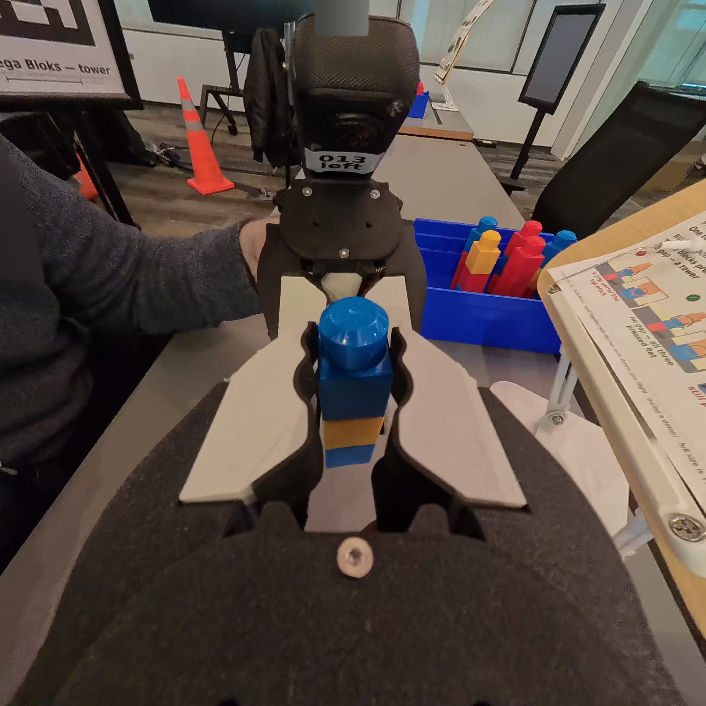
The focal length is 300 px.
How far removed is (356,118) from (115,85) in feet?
2.456

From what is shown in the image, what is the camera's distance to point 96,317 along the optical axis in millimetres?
359

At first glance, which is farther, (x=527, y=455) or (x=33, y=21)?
(x=33, y=21)

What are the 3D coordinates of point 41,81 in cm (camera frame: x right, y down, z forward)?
(-50.6, -44.1, 48.2)

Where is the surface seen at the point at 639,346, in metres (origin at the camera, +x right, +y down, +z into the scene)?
(0.195, -0.004, 0.201)

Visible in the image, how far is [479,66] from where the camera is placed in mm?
3785

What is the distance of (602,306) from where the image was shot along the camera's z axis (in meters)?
0.232

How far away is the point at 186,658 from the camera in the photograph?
39 mm

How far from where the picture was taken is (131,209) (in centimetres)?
221.1

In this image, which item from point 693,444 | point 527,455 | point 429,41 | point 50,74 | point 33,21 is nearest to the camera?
point 527,455

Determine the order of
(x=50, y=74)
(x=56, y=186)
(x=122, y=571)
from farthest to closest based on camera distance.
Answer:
(x=50, y=74)
(x=56, y=186)
(x=122, y=571)

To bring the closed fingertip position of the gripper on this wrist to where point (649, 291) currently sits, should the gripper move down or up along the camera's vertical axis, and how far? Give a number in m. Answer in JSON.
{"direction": "up", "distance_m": 0.036}

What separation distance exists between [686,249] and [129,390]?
0.588 m

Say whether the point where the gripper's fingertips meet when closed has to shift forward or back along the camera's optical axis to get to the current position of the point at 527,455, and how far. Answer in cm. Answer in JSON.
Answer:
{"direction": "back", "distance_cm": 7.2}

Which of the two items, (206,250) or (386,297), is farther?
(206,250)

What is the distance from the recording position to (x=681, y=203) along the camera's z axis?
0.252 metres

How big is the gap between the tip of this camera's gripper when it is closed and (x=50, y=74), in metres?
0.750

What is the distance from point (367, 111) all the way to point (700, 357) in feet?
0.781

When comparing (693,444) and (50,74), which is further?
(50,74)

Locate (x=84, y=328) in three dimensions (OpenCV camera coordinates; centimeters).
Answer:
(-34.6, -3.2, 38.1)

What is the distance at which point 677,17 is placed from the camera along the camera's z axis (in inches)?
126.69

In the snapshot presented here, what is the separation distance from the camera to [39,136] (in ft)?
4.147

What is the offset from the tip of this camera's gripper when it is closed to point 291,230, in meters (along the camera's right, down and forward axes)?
(-0.036, -0.059, 0.026)

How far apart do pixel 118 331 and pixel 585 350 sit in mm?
510

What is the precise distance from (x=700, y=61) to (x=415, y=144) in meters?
4.882

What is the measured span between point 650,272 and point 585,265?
45mm

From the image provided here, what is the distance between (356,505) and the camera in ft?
0.970
